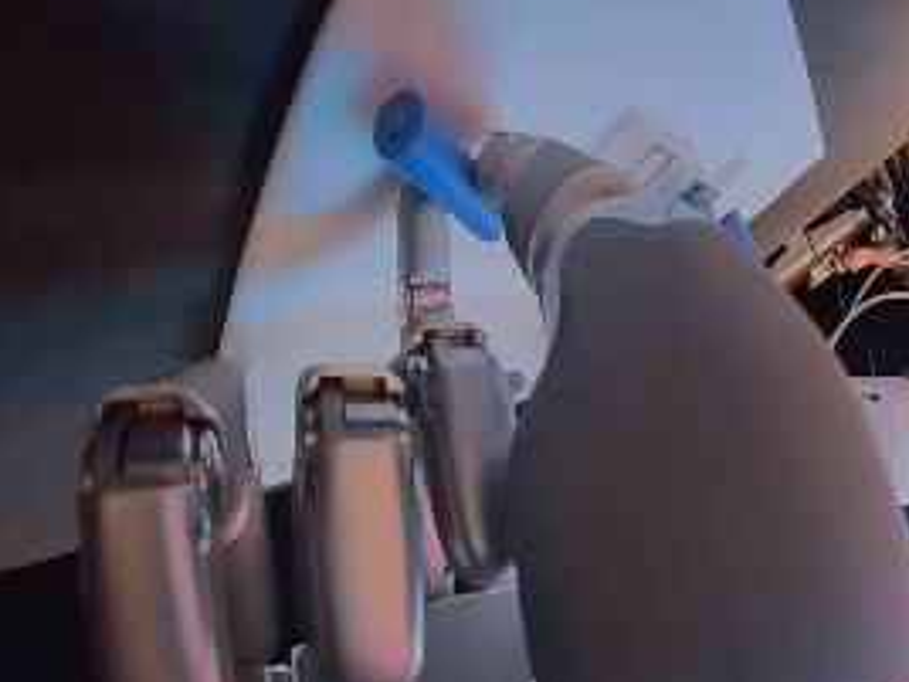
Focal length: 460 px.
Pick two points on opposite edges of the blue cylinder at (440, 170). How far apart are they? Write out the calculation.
True size ≈ 1.5 cm
Opposite edges: (419, 188), (466, 149)
Size in the image = √((466 − 419)² + (188 − 149)²) = 61 px
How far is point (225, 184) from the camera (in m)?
0.094
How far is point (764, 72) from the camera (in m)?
0.168
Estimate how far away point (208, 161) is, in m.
0.087
